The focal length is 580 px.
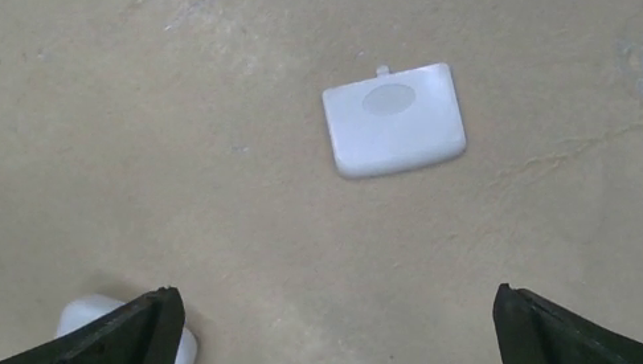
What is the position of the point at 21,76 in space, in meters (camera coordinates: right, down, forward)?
(-0.122, -0.043, 0.238)

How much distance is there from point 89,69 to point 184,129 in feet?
0.15

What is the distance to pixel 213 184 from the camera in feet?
0.75

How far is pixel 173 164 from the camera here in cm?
23.1

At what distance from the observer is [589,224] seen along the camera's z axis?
210 millimetres

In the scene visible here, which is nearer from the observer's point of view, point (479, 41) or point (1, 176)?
point (479, 41)

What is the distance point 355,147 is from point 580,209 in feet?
0.29

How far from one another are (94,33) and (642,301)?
0.774 ft

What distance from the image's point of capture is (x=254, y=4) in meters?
0.22

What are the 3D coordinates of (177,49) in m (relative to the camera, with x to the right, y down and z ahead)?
(-0.056, -0.052, 0.228)

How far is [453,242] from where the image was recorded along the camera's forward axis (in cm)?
21.7

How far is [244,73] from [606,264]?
15.6cm

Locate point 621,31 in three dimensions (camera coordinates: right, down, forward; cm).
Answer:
(10.9, -5.5, 20.3)

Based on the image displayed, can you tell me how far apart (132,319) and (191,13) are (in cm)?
14.6

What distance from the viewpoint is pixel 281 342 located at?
230 mm

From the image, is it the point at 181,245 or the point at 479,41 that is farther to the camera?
the point at 181,245

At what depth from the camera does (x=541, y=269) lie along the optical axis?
21.3 cm

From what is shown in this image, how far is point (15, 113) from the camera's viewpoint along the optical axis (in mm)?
240

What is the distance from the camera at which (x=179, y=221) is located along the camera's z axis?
232 millimetres

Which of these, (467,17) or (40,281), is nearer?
(467,17)

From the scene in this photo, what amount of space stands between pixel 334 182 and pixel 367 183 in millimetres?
13
